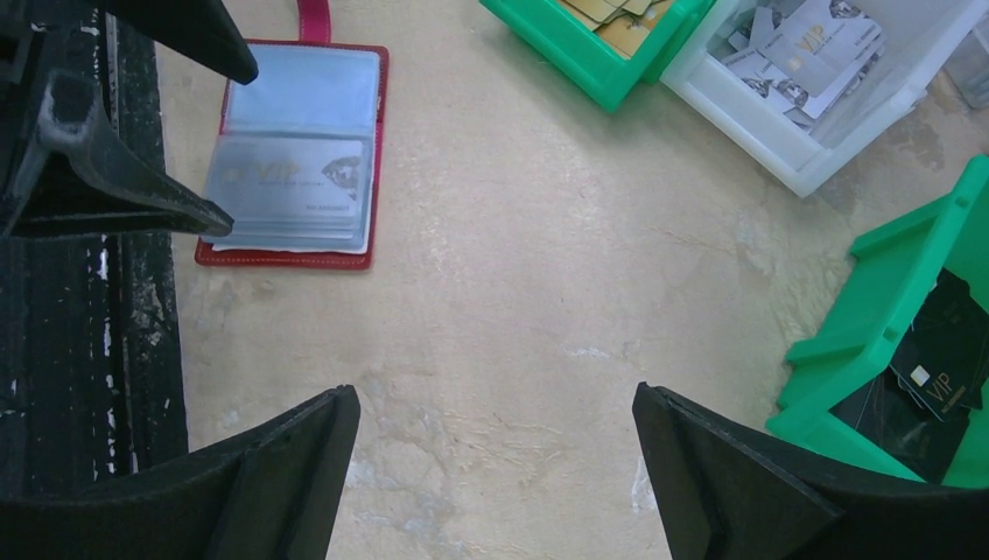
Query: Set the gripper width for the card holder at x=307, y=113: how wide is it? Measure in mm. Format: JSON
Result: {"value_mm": 99}
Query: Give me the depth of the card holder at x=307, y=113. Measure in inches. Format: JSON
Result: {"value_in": 12.7}
